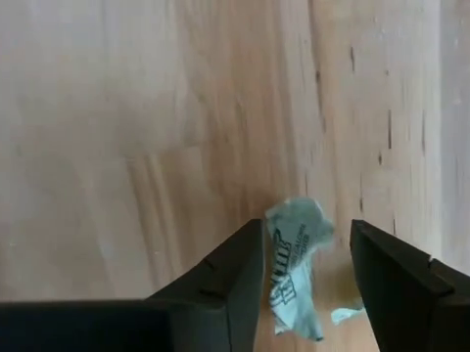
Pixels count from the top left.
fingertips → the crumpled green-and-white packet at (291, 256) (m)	0.015
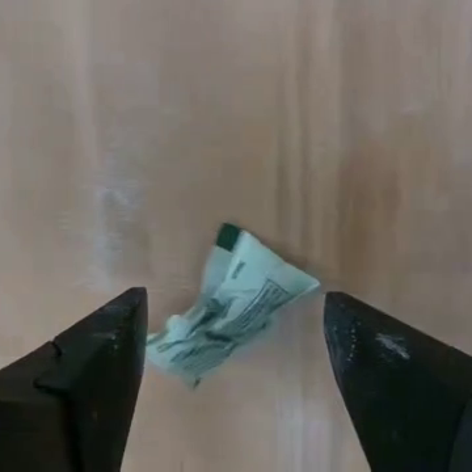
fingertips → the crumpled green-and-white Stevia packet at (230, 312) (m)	0.015
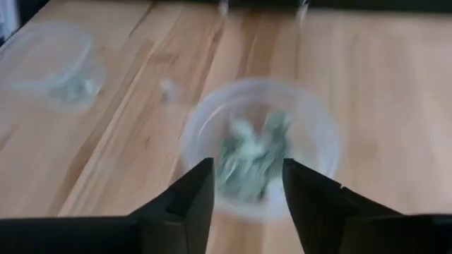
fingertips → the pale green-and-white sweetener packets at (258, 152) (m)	0.086
